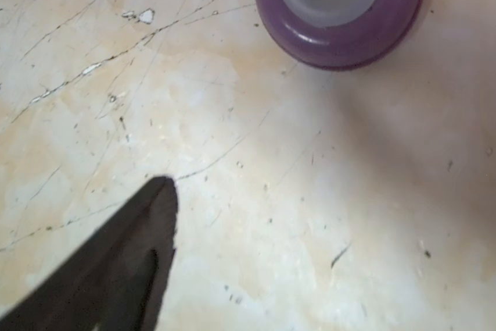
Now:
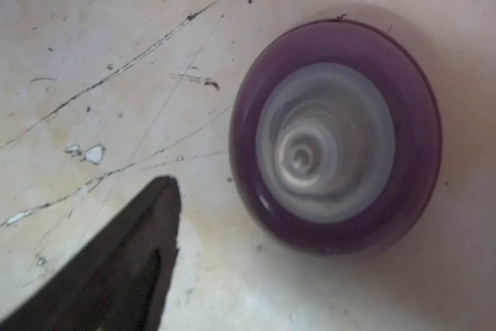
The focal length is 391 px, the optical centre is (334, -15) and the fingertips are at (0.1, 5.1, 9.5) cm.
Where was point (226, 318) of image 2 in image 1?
[261, 126]
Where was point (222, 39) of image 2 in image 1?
out of view
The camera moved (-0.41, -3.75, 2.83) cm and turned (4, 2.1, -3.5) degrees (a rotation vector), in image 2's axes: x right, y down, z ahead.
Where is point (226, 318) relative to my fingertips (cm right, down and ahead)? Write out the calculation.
Same point in image 1: (261, 126)
Lens distortion: small
Without the rotation = (261, 126) rotated by (-4, -2.1, 3.5) degrees = (234, 154)
Disparity in y = 154 - 318 = -164 px
Pixels from centre = 154 - (-15) = 169 px
Depth = (focal length × move down - pixels from centre × move ahead) / disparity = (391 × (-3.75) - 169 × 2.83) / (-164) = (-1466.25 - 478.27) / (-164) = -1944.52 / (-164) = 11.9 cm
Right of the camera ≈ -3.3 cm
Down from the camera ≈ 9.5 cm
From the fingertips = (right, down, depth) - fingertips = (-3.3, 9.5, 11.9) - (0.1, 5.1, 9.5) = (-3.4, 4.4, 2.4) cm
Between the fingers? no
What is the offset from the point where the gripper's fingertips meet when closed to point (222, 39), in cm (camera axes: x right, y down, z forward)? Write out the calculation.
Same point in image 1: out of view, so can't triangulate
Estimated depth ≈ 14.6 cm
Right of the camera = (x - centre x) × depth / focal length = (222 - 334) × 14.6 / 391 = -4.2 cm
Down from the camera = (y - centre y) × depth / focal length = (39 - (-15)) × 14.6 / 391 = 2.0 cm
From the fingertips = (right, down, depth) - fingertips = (-4.2, 2.0, 14.6) - (0.1, 5.1, 9.5) = (-4.3, -3.1, 5.1) cm
Between the fingers? no
